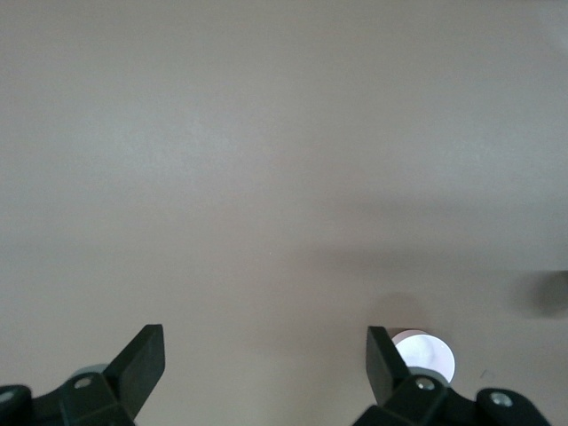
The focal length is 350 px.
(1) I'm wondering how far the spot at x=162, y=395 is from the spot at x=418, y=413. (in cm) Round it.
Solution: 67 cm
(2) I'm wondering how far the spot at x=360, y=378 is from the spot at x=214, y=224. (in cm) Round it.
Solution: 39 cm
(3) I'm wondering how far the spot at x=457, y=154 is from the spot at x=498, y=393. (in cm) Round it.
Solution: 56 cm
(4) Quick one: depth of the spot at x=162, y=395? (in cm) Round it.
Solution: 64 cm
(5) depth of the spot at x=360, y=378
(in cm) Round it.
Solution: 63 cm
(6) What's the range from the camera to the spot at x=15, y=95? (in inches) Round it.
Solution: 23 in
